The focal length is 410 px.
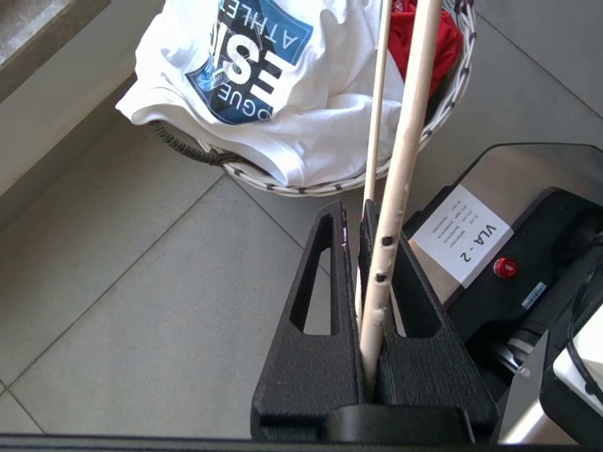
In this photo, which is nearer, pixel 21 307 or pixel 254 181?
pixel 254 181

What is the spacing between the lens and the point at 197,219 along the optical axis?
817 mm

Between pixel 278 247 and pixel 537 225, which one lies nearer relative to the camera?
pixel 537 225

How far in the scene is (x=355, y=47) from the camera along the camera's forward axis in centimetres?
42.7

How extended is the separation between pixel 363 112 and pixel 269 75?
104mm

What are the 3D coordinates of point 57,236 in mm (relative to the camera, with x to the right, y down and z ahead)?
(-482, 21, 825)

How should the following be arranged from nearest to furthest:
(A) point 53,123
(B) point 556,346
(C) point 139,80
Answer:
(B) point 556,346, (C) point 139,80, (A) point 53,123

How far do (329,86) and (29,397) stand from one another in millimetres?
810

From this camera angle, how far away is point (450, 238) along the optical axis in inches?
21.00

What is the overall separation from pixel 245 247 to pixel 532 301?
1.647ft

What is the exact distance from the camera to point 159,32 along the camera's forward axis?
474 mm

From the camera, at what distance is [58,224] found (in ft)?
2.715

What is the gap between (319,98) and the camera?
430 millimetres

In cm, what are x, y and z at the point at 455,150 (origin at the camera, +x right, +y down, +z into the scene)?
(30.3, -14.9, 79.9)

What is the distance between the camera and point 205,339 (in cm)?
79.0

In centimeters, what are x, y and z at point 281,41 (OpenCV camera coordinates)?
(-1.9, -18.1, 40.4)

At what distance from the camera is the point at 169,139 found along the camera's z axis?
1.436ft

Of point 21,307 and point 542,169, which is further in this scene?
point 21,307

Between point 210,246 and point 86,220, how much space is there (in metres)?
0.254

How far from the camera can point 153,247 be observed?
0.816 meters

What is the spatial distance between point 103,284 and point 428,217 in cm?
63.1

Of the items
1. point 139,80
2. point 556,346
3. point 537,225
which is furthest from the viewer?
point 537,225

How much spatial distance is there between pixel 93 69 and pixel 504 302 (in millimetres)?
744
